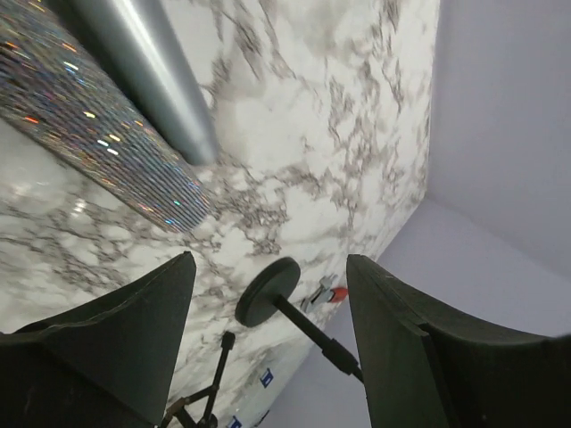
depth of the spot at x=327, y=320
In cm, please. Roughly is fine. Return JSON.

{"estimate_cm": 91}

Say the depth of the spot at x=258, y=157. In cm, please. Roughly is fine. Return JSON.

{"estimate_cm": 30}

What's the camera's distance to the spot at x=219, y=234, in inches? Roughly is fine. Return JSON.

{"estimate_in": 13}

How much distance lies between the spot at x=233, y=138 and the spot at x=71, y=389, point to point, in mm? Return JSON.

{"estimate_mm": 219}

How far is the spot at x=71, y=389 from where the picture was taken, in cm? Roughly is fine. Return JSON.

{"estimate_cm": 6}

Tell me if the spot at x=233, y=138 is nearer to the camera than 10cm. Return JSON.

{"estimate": false}

